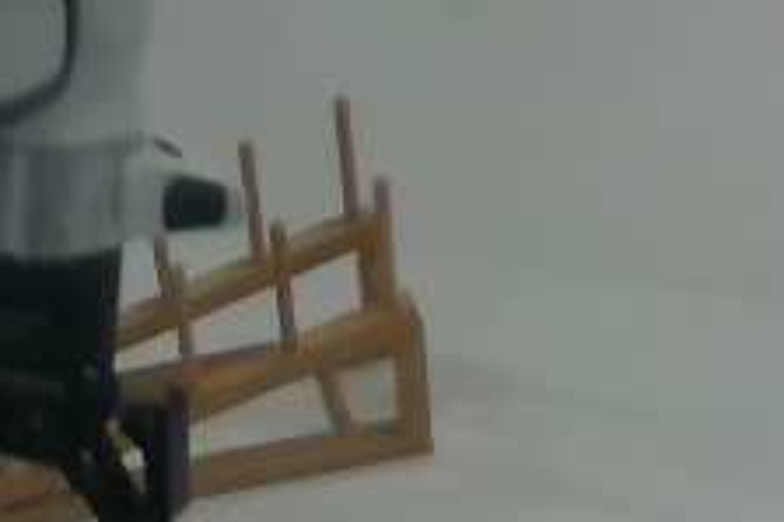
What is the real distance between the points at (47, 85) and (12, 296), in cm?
10.4
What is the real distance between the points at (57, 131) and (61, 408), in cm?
13.3
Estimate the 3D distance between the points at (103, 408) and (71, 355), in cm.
3.2
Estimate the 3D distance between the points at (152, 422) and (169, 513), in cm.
4.7
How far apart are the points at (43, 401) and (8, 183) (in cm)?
11.1
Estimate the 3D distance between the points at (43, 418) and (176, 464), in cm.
6.1
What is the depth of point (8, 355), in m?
0.89
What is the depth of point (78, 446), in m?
0.93
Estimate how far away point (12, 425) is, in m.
0.93
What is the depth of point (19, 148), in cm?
85.4
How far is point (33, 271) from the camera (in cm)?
88.4
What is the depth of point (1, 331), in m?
0.89
